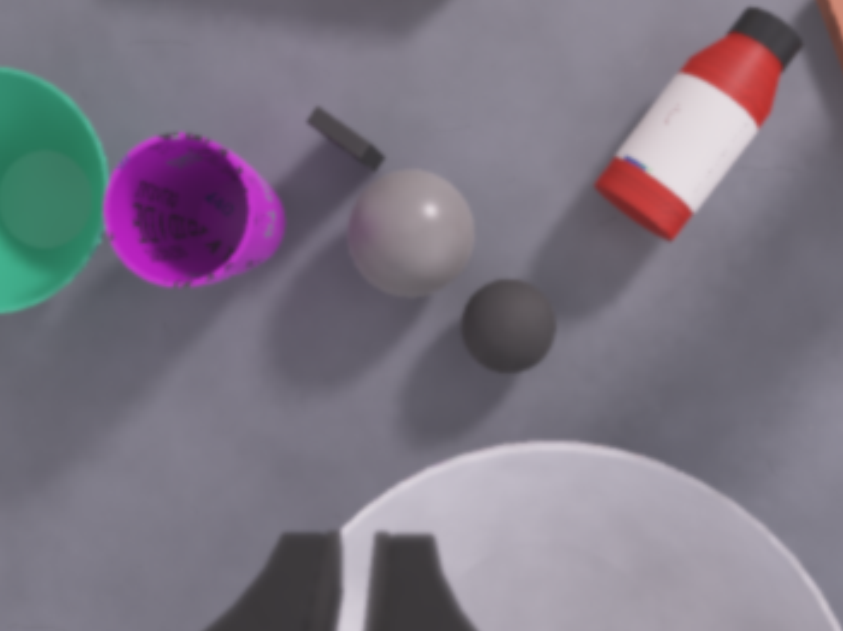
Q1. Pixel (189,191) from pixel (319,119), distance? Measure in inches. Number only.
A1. 3.1

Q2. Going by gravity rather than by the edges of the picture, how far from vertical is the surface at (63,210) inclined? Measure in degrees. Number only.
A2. 90

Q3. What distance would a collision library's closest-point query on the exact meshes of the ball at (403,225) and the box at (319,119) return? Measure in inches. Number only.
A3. 0.3

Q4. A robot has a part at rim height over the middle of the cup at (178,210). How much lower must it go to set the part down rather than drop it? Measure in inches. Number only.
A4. 3.5

